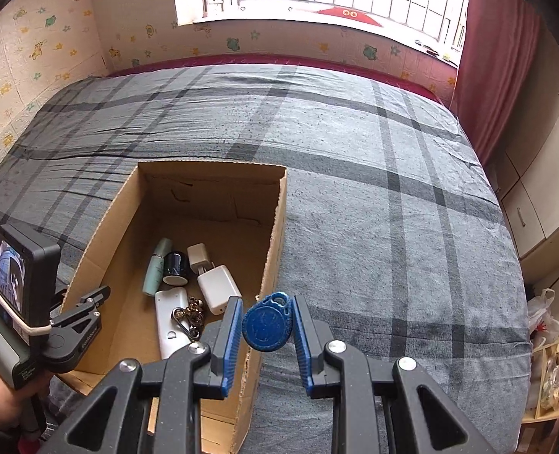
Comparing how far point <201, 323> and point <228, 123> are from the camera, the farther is point <228, 123>.
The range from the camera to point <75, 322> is 14.3 centimetres.
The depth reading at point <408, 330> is 26.7 centimetres.
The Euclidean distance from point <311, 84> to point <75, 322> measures 79.6 centimetres.
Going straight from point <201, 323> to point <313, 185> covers 29.1 centimetres.
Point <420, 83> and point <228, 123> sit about 110.3 centimetres from each other.
